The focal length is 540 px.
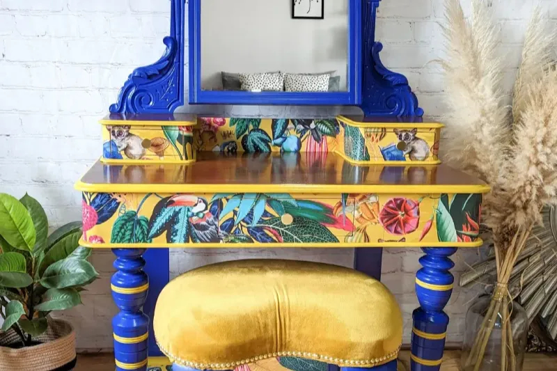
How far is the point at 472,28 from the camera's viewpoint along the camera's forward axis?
1772mm

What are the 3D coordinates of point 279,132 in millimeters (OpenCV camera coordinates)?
(4, -180, 1830)

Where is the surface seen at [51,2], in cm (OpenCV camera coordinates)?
(-76, -61, 180)

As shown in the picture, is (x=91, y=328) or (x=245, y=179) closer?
(x=245, y=179)

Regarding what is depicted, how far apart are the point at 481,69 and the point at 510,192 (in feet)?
1.35

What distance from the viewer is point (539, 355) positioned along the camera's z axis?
84.7 inches

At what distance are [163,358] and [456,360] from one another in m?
1.13

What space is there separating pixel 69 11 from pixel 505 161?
1524 mm

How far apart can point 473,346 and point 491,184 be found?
24.5 inches

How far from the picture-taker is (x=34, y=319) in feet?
5.51

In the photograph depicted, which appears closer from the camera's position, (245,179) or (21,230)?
(245,179)

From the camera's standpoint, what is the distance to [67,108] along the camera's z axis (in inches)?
74.2

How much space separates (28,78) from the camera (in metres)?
1.85

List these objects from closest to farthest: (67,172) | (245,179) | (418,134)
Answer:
1. (245,179)
2. (418,134)
3. (67,172)

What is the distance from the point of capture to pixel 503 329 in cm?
187

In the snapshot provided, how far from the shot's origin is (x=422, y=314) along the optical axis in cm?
154

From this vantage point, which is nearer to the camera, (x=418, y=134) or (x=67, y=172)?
(x=418, y=134)

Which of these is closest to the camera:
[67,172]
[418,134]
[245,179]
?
[245,179]

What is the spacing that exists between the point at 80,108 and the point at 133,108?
0.25 m

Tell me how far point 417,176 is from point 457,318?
0.98 metres

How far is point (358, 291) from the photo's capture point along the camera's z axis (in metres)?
1.37

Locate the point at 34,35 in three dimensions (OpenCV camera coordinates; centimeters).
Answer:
(-83, -51, 182)

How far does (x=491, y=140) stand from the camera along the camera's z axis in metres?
1.72
